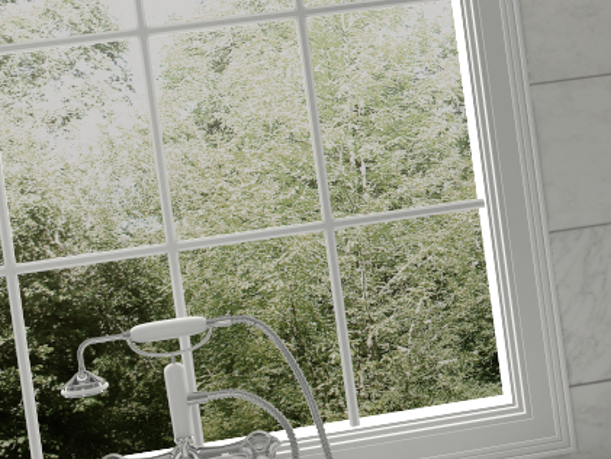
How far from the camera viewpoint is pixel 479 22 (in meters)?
3.10

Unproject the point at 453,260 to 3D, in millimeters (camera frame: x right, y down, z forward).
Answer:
(960, 200, 8309)

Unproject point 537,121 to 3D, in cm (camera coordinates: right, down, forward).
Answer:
(57, -27, 313)

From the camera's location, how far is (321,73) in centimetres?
817

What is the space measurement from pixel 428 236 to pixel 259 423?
161 centimetres

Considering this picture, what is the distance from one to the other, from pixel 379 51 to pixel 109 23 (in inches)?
67.3

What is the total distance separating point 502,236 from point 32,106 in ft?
17.9

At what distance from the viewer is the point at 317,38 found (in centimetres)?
815

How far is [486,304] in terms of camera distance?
27.4ft

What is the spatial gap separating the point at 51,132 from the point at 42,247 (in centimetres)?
72

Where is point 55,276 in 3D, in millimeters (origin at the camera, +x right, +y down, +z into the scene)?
(-1550, 288, 8154)

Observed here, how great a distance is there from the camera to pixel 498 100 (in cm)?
312

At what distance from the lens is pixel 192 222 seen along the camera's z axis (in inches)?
322

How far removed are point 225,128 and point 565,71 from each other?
5.16 m

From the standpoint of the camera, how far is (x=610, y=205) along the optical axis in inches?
124

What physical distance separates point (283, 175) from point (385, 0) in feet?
16.7

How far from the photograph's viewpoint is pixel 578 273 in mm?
3163

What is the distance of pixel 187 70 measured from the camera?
8116 mm
